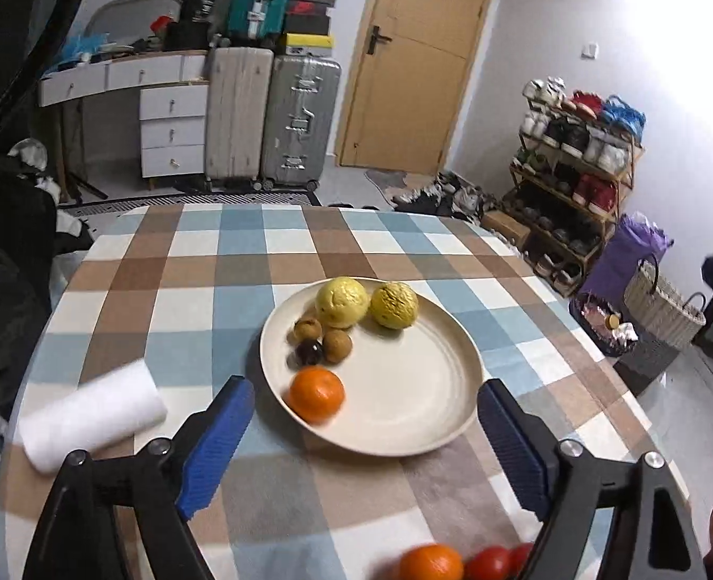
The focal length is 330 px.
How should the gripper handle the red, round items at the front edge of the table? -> Grasp them with light, even pressure so that they are not bruised or crushed.
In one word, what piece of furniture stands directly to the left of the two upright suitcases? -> Desk
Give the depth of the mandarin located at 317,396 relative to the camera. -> 9.9 in
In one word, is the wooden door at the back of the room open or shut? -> Shut
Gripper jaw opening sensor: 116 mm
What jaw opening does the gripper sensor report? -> The gripper sensor reports a jaw opening of 116 mm.
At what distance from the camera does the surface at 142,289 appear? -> 13.9 in
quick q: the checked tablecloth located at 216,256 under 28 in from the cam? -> Yes
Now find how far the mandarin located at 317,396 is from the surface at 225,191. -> 79.6 in
